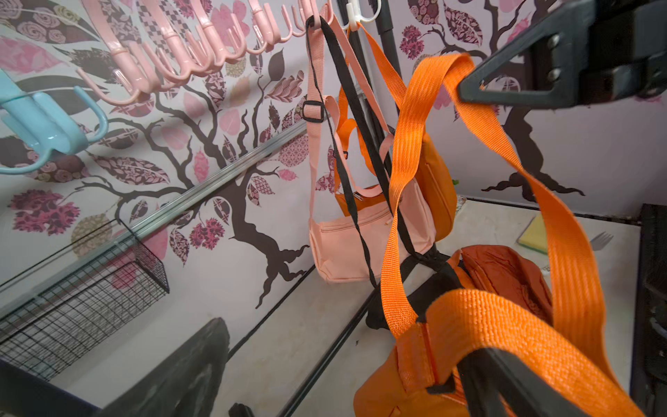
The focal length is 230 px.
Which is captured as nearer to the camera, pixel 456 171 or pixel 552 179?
pixel 552 179

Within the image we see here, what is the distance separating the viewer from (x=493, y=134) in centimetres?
20.0

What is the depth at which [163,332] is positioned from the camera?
584 millimetres

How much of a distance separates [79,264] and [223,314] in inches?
13.56

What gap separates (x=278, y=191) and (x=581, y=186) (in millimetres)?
882

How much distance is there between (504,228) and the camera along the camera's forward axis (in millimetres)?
673

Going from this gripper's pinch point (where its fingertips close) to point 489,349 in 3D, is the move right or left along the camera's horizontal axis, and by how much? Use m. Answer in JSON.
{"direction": "right", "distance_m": 0.048}

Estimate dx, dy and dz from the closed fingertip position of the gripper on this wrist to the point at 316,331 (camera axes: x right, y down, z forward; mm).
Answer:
(-50, 281, 533)

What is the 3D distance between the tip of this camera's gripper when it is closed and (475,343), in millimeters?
50

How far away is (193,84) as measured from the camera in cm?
56.1

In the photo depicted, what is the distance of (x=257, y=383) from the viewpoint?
575 millimetres

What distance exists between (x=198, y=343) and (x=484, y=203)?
0.890 metres

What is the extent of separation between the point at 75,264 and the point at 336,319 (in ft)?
1.880

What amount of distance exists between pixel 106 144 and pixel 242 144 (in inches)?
10.96

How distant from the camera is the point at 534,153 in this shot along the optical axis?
26.91 inches

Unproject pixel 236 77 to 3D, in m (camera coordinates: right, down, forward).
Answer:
(-0.266, -0.309, 0.627)

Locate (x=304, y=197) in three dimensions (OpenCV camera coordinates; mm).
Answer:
(-113, -8, 837)

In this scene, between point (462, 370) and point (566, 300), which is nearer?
point (462, 370)

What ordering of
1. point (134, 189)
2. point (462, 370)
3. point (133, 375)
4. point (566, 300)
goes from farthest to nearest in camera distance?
point (133, 375) > point (134, 189) > point (566, 300) > point (462, 370)

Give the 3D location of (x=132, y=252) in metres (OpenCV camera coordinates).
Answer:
(-0.450, 0.108, 0.516)

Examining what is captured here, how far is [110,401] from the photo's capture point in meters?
0.529

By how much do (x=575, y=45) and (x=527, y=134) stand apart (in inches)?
25.23

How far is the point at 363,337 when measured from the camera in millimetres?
570

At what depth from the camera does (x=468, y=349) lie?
0.083m

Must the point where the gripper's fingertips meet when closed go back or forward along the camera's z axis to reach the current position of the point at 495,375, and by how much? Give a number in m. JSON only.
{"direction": "back", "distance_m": 0.025}

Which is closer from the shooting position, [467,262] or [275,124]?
[467,262]

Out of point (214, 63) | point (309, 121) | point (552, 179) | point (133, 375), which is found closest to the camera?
point (214, 63)
